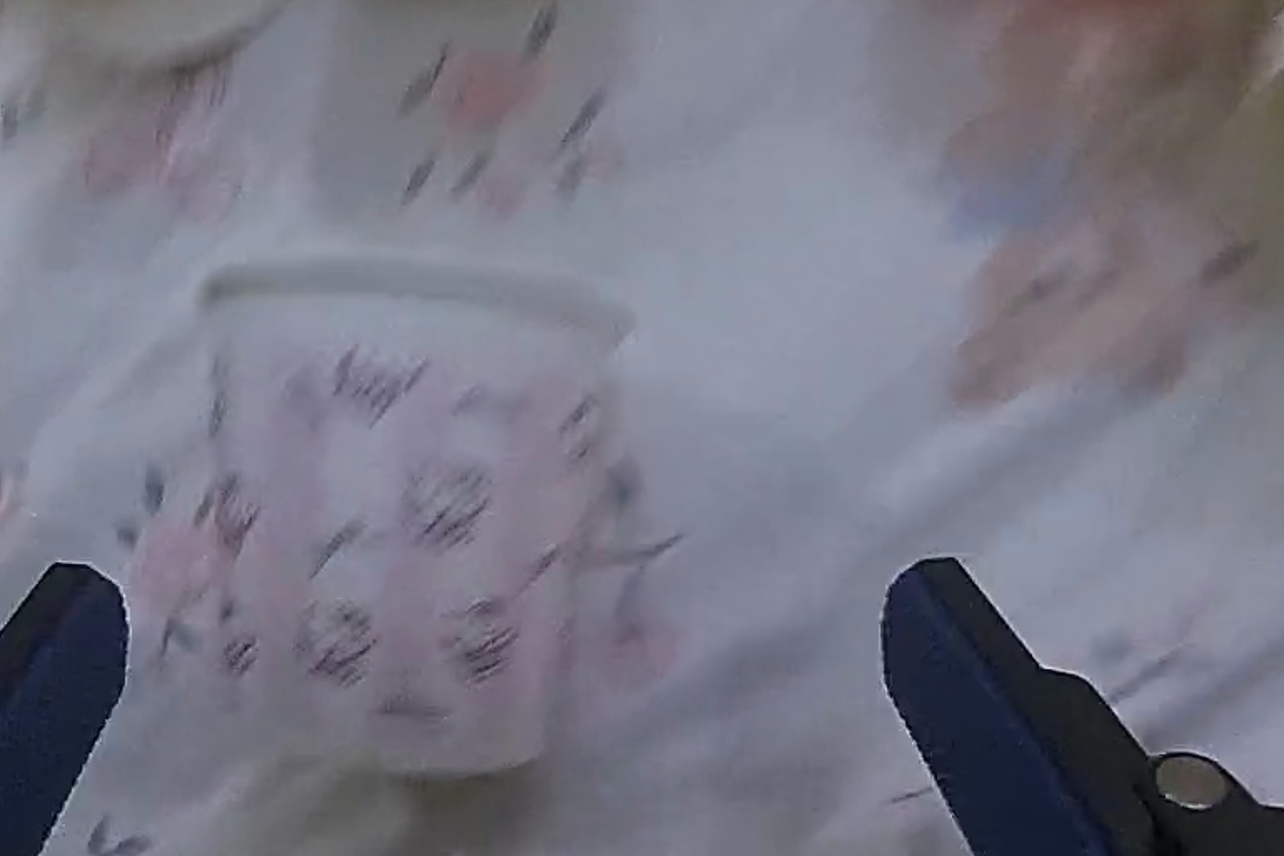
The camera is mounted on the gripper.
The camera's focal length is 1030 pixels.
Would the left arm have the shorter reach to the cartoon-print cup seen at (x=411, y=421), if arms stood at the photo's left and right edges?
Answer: yes
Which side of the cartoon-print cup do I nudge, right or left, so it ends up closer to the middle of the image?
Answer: left
